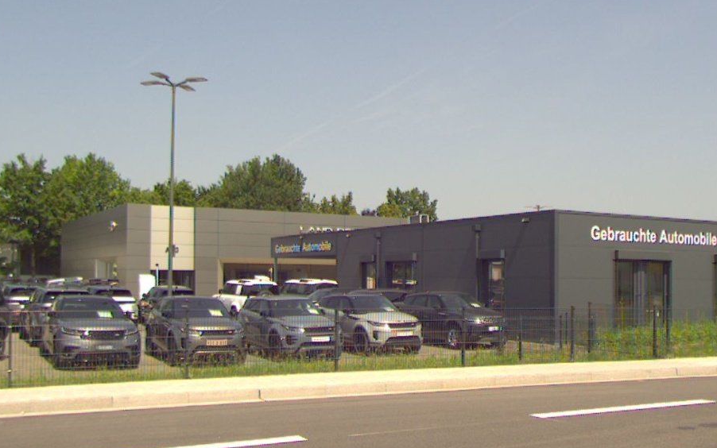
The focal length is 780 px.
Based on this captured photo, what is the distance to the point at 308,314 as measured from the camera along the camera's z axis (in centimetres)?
2082

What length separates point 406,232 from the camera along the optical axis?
31303mm

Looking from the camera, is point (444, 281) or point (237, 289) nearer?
point (444, 281)

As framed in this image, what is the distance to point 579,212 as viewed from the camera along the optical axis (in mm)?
25537

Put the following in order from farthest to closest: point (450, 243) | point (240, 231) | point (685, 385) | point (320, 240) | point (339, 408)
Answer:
point (240, 231) → point (320, 240) → point (450, 243) → point (685, 385) → point (339, 408)

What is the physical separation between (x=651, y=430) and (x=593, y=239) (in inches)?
745

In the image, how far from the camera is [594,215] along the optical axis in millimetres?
25817

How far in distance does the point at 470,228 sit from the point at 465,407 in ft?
63.0

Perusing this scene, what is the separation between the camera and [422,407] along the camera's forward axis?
922 cm

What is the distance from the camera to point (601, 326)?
81.8 ft

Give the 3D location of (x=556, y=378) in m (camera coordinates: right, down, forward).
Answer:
(3.22, 2.42, 12.58)

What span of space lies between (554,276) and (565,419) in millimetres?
17234

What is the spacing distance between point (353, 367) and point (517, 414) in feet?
14.8

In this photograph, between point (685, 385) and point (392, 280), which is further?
point (392, 280)

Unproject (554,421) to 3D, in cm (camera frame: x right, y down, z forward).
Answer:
(210, 203, 822)

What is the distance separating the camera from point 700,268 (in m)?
28.5

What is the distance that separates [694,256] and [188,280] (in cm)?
3359

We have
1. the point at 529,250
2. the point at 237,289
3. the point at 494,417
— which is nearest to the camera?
the point at 494,417

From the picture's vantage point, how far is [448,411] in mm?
8983

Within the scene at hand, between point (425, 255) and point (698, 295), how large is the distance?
399 inches

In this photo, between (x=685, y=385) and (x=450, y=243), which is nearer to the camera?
(x=685, y=385)

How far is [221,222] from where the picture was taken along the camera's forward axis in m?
52.8

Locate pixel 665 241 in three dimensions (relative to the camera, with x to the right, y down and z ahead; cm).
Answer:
(1095, 62, 2772)
